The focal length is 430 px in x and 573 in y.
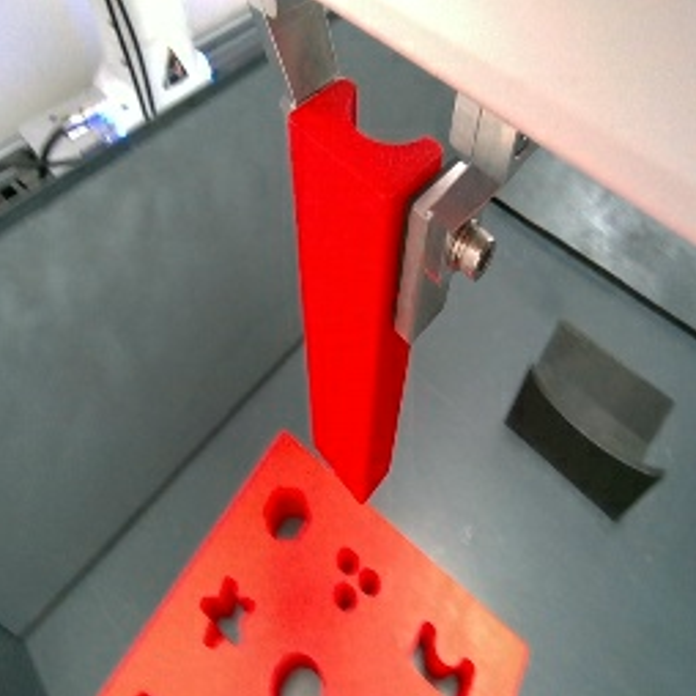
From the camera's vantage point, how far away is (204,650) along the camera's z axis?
11.86 inches

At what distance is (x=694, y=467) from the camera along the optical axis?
42.8 cm

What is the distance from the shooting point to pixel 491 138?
112mm

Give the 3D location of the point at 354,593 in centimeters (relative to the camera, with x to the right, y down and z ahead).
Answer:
(0.5, 13.9, 32.3)

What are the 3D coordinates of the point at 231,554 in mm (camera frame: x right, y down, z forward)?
(-91, 121, 332)

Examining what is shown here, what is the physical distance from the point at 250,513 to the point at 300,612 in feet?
0.234

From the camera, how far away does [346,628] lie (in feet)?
1.017

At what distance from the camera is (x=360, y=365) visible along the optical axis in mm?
166

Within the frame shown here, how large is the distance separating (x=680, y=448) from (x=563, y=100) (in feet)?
1.601

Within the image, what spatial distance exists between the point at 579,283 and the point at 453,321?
173 mm

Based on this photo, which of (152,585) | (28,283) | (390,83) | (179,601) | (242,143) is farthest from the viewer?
(390,83)

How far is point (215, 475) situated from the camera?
0.416 meters

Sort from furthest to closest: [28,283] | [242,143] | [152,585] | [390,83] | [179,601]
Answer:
[390,83] > [242,143] > [152,585] > [28,283] > [179,601]

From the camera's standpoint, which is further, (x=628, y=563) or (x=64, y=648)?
(x=628, y=563)

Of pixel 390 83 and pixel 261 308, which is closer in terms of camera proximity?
pixel 261 308

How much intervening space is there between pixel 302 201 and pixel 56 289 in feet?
1.009

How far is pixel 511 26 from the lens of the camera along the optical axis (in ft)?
0.239

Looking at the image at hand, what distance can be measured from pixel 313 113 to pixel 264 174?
0.344 m

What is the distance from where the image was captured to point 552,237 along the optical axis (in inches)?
22.43

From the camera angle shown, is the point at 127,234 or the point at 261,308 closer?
the point at 127,234

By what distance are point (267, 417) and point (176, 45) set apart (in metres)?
0.373

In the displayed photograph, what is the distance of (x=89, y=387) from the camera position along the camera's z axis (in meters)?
0.367

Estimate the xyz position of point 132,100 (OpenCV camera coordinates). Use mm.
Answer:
(-275, -238, 539)
